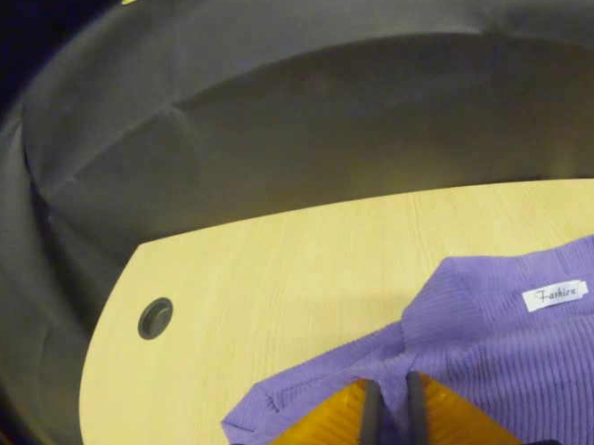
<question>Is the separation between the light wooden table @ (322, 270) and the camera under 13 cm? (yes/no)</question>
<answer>no</answer>
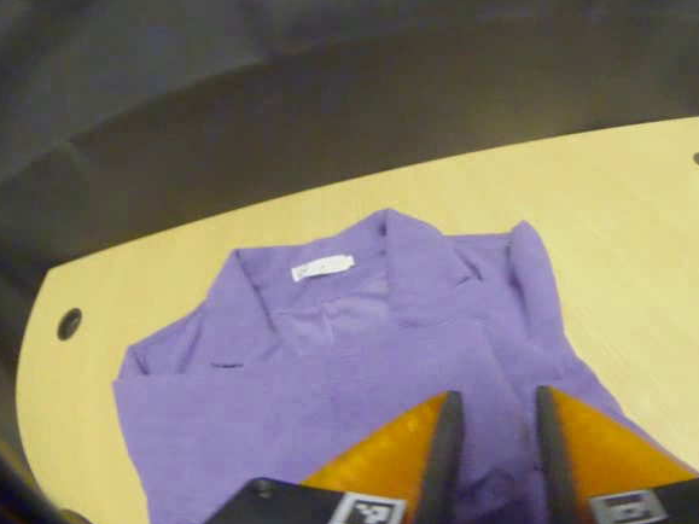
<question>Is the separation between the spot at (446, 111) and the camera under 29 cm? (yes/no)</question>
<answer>no</answer>
